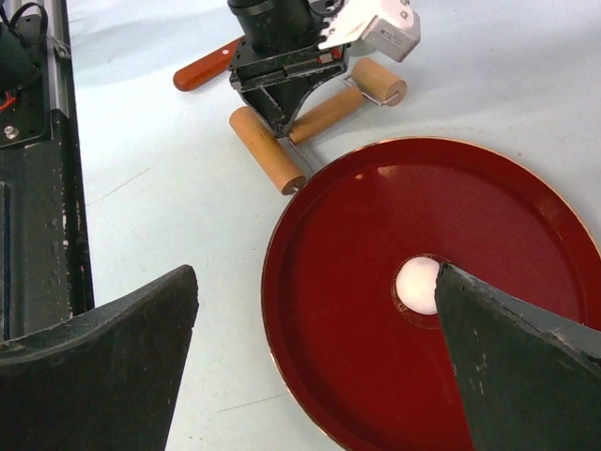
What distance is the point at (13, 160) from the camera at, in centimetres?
Around 45.7 cm
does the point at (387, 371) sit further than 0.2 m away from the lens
Yes
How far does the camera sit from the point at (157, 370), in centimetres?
Around 11.2 cm
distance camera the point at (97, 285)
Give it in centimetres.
Around 39.6 cm
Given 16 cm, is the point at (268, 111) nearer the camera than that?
No
